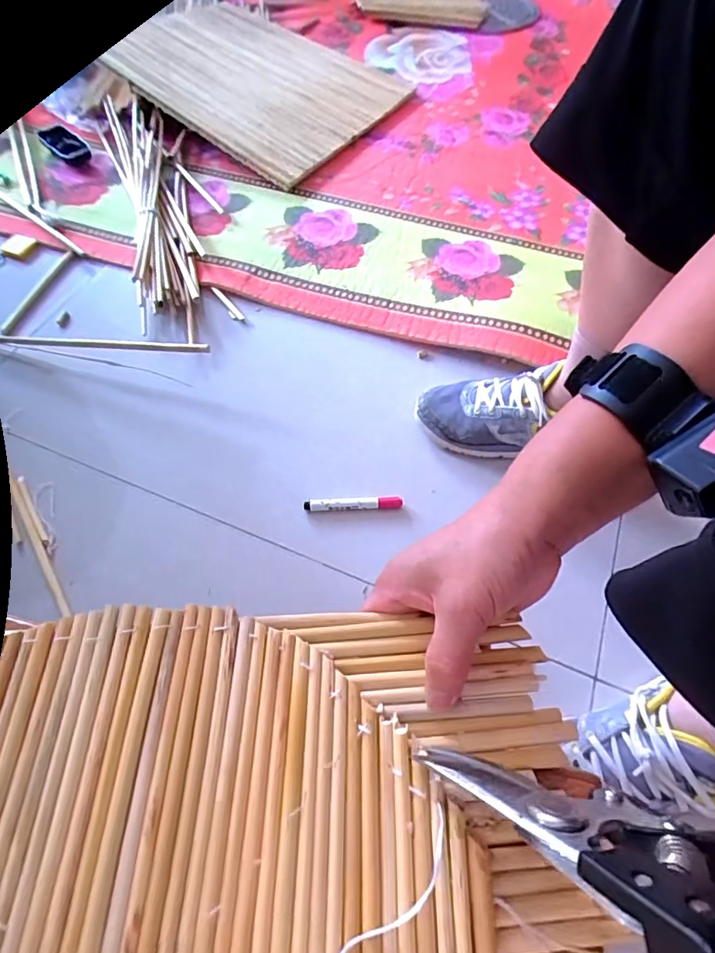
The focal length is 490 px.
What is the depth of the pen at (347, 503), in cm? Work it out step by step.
Edge pixels: (303, 506), (403, 503)
True span parallel to the image plane ≈ 11.6 cm
Span in the image = √((403 - 303)² + (506 - 503)²) = 100 px
Depth = focal length · true span / span in the image = 490 · 11.6 / 100 = 56.8 cm
